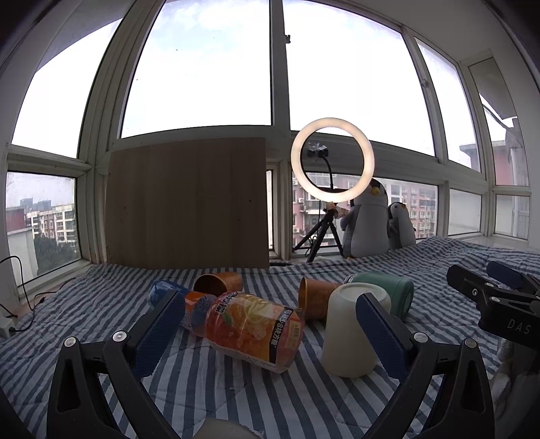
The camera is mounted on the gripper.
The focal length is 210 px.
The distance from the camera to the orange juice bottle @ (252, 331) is 19.1 centimeters.
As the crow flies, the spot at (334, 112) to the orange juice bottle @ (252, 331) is 83.6 centimeters.
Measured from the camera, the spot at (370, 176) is 51.9 centimeters away.
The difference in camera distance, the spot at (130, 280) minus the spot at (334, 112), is -28.6 centimeters.
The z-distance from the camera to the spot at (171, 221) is 57.2 centimeters.
